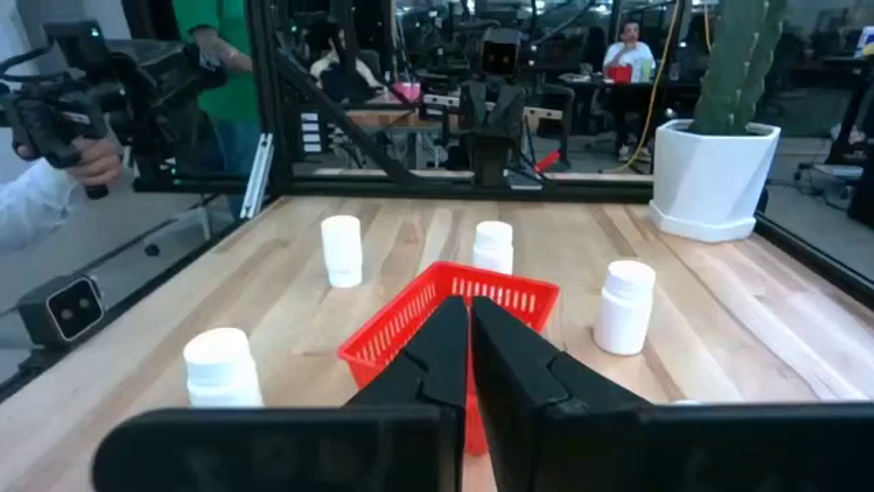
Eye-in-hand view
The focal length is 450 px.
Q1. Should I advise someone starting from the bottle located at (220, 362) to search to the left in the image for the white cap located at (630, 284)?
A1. no

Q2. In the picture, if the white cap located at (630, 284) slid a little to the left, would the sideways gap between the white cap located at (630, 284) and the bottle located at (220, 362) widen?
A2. no

